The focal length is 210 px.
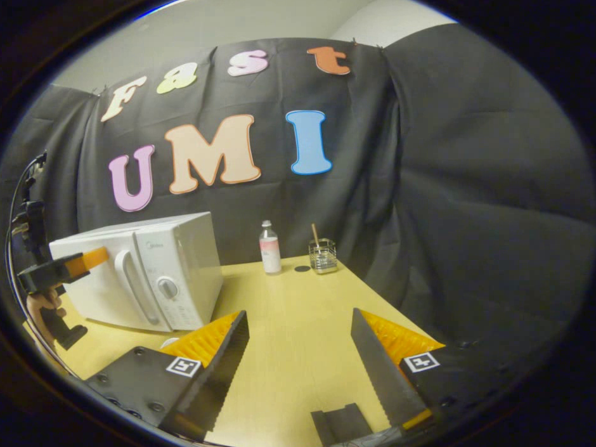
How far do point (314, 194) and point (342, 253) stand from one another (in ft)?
0.996

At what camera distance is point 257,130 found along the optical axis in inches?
27.20

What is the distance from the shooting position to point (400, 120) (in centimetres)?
71.6

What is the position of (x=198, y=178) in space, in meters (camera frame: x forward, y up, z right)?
(0.687, 0.196, -0.378)

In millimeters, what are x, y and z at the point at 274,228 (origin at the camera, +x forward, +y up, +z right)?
(774, -22, -89)

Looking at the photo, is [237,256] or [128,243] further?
[237,256]

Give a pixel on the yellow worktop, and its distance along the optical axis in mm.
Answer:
(296, 338), 316 mm

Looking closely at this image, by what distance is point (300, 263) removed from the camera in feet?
2.467

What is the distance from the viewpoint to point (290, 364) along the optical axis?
0.800ft

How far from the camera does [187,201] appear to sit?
696mm

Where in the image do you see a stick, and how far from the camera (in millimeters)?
(315, 232), 729 millimeters

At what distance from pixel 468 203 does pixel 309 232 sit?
2.051 feet

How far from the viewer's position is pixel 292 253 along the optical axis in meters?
0.815

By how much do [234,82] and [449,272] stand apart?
126.1 cm

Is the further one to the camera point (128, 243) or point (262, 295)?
point (262, 295)

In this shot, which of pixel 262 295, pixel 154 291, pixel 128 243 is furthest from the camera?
pixel 262 295

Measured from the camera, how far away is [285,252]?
809 millimetres

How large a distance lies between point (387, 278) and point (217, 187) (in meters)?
0.874

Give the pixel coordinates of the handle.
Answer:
(122,265)

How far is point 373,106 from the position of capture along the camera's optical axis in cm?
69.7
